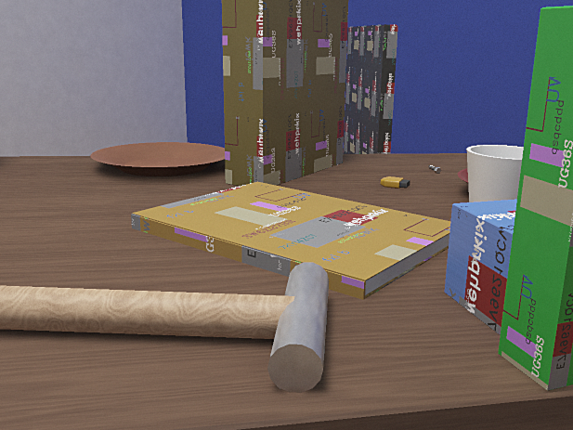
From the lens, the hammer at pixel x=153, y=316 is about 33.6 centimeters away.
In camera coordinates, the plate at pixel x=160, y=158 has a depth of 83.4 centimeters.
The plug at pixel x=395, y=182 is at a depth of 69.7 centimeters.
The point at x=459, y=276 sits 38.7 centimeters from the camera.
Relative to the camera, the point at x=397, y=228 is deeper than the point at x=566, y=159 by 23.7 centimeters.
